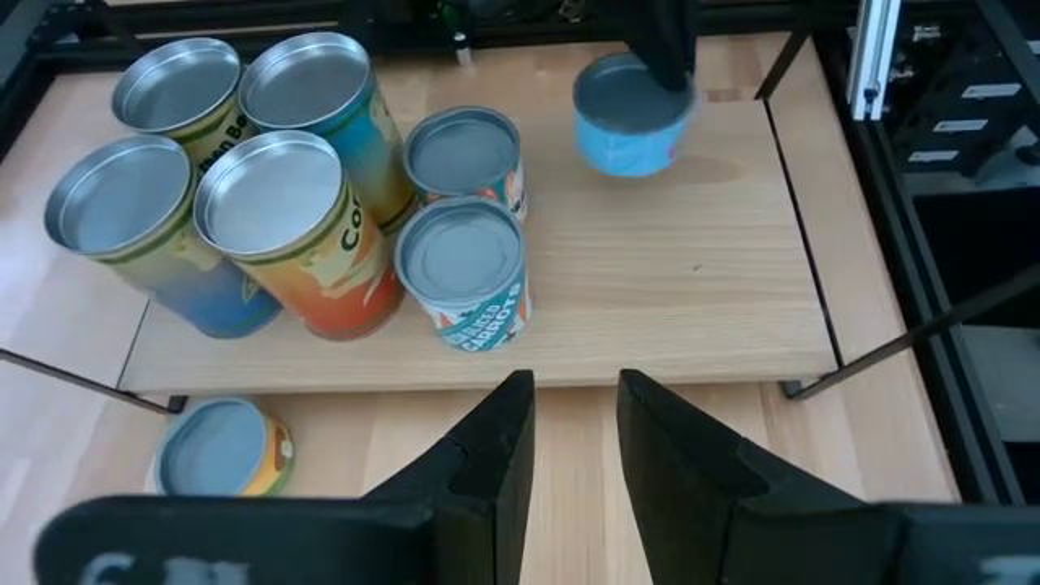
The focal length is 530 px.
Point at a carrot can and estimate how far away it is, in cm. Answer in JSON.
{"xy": [283, 218], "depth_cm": 22.7}
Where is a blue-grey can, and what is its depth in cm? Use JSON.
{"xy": [634, 116], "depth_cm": 27.2}
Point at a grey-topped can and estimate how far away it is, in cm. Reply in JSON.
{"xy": [463, 163], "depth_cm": 29.0}
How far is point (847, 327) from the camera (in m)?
0.329
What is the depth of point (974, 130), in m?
0.525
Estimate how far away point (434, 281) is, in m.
0.257
